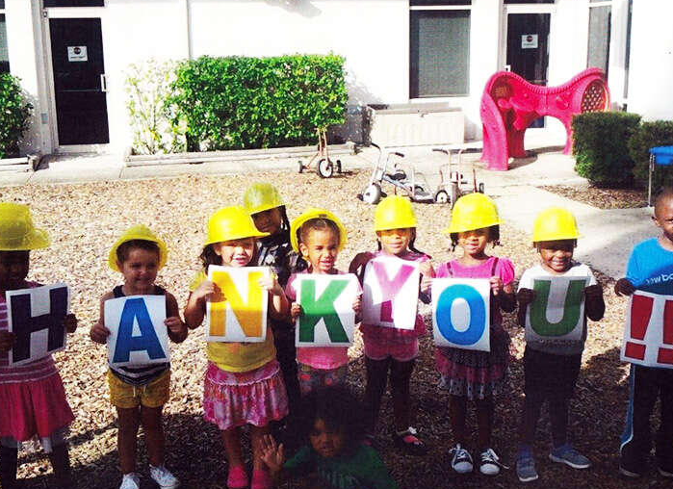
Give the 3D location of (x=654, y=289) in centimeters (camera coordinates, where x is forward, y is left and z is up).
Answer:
(411, -145, -20)

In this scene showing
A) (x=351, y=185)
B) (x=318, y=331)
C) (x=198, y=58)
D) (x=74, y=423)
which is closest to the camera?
(x=318, y=331)

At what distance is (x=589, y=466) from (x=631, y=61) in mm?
8960

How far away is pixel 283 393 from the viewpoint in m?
4.22

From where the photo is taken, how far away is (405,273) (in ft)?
13.5

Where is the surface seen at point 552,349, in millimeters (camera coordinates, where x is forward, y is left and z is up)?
(4188, -1002, -490)

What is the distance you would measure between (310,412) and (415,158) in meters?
10.7

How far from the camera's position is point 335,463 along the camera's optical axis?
3482 millimetres

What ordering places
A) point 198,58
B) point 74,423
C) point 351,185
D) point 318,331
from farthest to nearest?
point 198,58
point 351,185
point 74,423
point 318,331

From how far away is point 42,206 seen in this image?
11125 millimetres

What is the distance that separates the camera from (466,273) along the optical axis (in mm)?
4150

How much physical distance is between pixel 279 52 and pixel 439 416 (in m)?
11.5

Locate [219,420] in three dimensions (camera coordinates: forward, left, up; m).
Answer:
(4.13, 0.53, -0.80)

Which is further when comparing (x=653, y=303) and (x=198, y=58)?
(x=198, y=58)

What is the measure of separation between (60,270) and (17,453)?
14.3 feet

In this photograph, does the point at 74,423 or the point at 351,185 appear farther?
the point at 351,185

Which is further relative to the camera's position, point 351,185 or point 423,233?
point 351,185

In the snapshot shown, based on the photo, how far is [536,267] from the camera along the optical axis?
419 cm

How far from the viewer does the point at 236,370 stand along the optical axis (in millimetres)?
4100

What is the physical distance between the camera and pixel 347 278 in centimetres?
404

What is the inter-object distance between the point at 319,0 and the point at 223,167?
3.84 m

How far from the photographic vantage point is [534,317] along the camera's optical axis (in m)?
4.12

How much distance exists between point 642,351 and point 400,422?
126 cm
